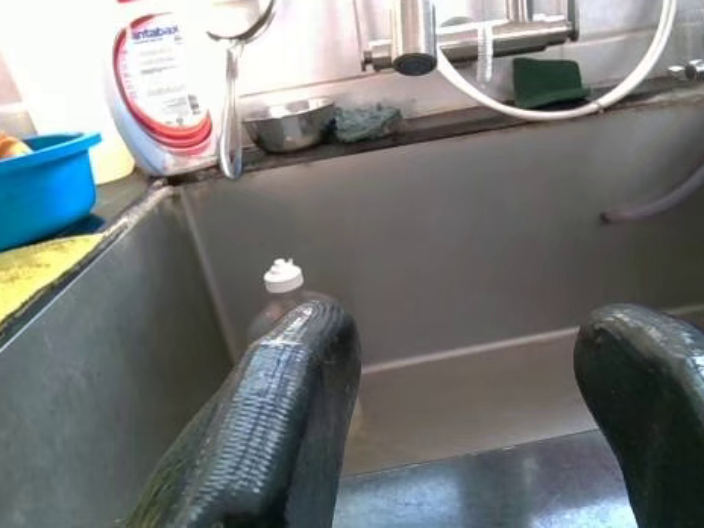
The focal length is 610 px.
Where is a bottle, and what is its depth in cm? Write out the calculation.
Location: (154, 91)
Endpoints: (108, 53), (195, 42)
Span in pixels = √((195 - 108)² + (53 - 42)²) = 88 px
Actual span ≈ 6.5 cm
Depth = focal length × actual span / span in pixels = 610 × 6.5 / 88 = 45.1 cm
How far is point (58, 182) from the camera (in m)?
0.39
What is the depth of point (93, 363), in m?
0.33
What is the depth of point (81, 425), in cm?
30.8
